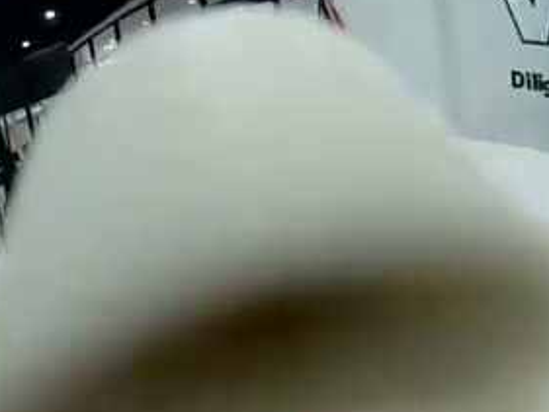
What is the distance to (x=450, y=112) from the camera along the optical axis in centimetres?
234.8

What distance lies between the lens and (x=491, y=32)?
2.136 m

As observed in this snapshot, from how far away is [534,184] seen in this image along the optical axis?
1.923 feet

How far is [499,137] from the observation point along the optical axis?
2.329 m

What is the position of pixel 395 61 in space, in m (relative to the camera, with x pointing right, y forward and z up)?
(0.755, 2.381, 0.919)

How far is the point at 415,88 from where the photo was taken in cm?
236.4

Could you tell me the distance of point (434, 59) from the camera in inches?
87.65

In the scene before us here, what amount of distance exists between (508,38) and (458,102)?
0.567 m

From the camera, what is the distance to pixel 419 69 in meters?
2.305

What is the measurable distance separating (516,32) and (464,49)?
38.4 centimetres

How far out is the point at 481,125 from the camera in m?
2.384

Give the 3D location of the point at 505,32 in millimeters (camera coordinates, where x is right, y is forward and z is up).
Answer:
(1404, 2076, 1132)

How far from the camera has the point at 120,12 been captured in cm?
484.3

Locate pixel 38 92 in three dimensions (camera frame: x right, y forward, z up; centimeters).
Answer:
(-145.5, 228.0, 81.3)
